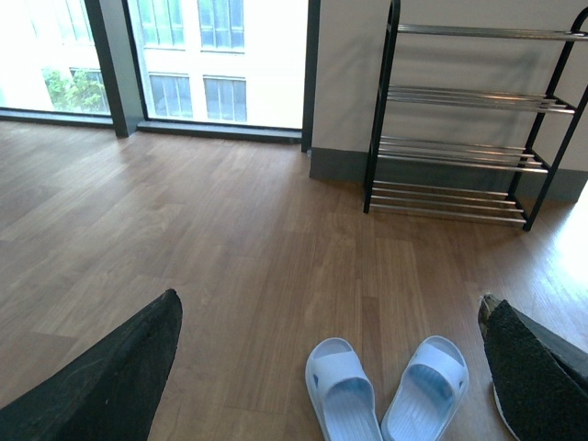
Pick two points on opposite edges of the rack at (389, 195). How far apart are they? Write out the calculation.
Physical size ~ 51.3 cm
Edge pixels: (376, 99), (578, 121)
Size in the image = sqrt((578 - 376)**2 + (121 - 99)**2) = 203 px
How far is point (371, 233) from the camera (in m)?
1.034
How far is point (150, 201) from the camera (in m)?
1.192
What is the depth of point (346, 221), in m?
1.085
